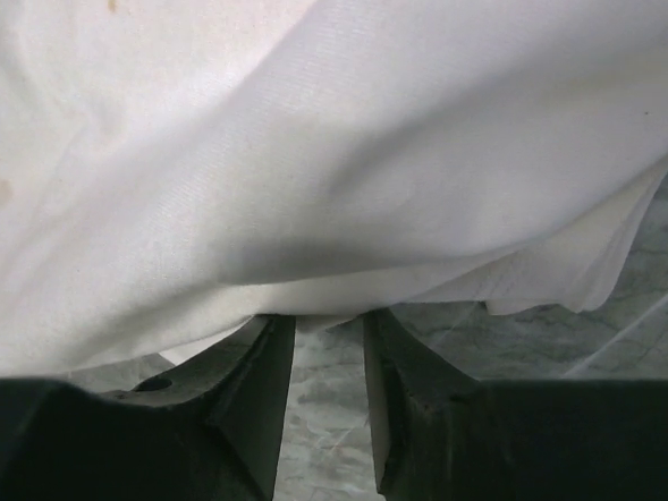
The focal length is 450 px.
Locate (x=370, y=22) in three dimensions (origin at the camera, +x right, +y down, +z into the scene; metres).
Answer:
(0.006, -0.036, 0.069)

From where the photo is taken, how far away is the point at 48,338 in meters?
0.109

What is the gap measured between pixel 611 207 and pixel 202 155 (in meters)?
0.098

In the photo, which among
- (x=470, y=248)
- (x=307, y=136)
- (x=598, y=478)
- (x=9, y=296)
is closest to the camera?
(x=598, y=478)

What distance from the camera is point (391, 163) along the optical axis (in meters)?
0.082

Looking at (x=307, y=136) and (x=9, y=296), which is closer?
(x=307, y=136)

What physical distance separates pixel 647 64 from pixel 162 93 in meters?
0.097

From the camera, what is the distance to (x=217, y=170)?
0.084 metres

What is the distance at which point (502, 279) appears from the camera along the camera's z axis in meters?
0.125

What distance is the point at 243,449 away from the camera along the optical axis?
76 millimetres

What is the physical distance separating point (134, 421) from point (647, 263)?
0.135m

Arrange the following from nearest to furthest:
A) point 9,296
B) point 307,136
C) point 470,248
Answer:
point 307,136, point 470,248, point 9,296

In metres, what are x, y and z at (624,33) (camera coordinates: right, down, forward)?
(0.047, -0.035, 0.071)

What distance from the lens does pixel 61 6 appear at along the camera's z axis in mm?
95

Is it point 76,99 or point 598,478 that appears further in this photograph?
point 76,99

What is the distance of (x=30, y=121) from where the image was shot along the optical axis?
0.119 metres

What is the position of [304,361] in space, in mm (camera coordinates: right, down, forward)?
(-11, 41, 166)

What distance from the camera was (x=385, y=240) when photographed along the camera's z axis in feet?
0.307

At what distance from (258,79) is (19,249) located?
3.85 inches

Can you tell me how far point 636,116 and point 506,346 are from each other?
8.2 centimetres

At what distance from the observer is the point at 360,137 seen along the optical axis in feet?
0.250

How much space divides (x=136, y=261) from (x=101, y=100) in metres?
0.043

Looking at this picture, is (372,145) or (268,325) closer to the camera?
(372,145)
